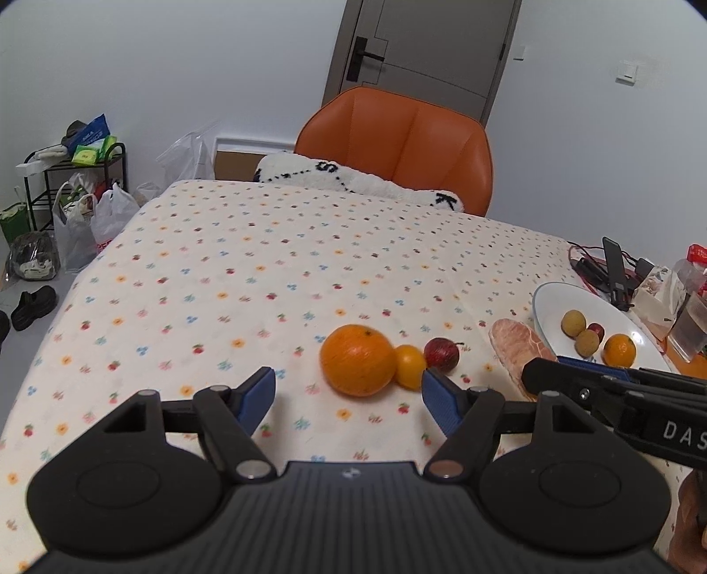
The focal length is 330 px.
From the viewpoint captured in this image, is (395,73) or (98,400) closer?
(98,400)

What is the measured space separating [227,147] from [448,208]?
124.0 centimetres

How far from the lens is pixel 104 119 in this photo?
113.9 centimetres

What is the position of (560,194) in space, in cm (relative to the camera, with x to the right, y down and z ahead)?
(85.1, -40.7, 109.3)

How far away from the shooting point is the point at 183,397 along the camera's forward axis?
0.158 meters

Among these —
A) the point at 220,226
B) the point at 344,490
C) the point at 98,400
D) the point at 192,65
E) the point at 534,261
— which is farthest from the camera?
the point at 192,65

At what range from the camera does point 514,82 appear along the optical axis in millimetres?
1283

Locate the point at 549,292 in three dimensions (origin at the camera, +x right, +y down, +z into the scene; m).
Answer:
(0.196, -0.002, 0.281)

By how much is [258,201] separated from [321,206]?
0.253ft

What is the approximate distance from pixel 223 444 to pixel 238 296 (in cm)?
18.0

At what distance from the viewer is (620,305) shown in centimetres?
38.4

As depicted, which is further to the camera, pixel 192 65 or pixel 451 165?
pixel 192 65

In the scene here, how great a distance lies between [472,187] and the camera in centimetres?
67.9

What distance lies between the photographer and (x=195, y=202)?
344 millimetres

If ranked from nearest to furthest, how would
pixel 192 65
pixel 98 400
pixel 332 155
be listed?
1. pixel 98 400
2. pixel 332 155
3. pixel 192 65

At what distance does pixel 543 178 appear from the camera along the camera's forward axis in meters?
1.180

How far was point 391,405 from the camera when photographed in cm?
18.7

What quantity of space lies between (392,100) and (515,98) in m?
1.045

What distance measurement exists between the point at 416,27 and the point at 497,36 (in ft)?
1.559

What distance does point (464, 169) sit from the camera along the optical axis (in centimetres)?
69.1

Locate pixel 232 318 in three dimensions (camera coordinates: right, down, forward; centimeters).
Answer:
(-8.1, 1.6, 21.5)

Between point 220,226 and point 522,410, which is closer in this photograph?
point 522,410

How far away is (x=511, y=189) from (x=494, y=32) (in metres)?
0.914
